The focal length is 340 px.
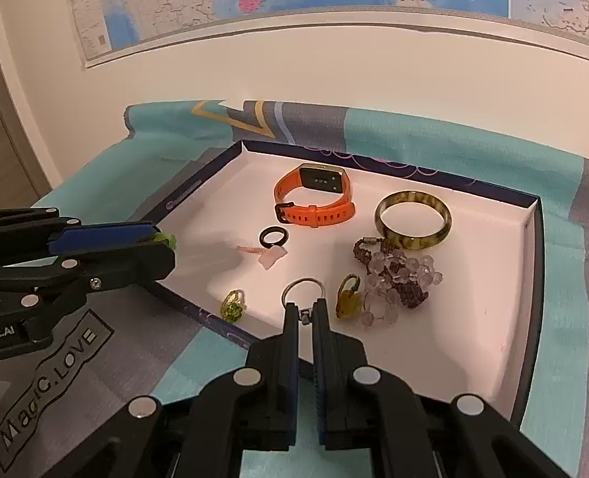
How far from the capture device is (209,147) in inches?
16.45

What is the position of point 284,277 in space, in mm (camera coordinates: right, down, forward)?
(-7, 27, 236)

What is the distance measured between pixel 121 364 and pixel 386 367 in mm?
175

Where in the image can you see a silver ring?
(303, 290)

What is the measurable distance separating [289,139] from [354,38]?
0.148 meters

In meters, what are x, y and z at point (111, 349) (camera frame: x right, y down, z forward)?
(-0.134, 0.082, 0.209)

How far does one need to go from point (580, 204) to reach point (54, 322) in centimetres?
39.3

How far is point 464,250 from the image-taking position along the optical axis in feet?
0.737

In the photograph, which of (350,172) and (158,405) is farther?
(350,172)

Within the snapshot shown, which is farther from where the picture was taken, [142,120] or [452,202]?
[142,120]

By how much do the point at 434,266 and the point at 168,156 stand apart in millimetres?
359

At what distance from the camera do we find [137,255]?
137mm

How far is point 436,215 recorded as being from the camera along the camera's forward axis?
0.257 metres

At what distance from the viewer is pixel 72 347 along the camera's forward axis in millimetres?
210

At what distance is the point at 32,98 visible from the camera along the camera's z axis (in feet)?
2.881

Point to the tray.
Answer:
(532, 290)

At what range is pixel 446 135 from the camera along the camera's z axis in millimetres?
288

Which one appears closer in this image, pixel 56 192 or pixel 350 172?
pixel 350 172

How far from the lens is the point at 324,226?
0.267 meters
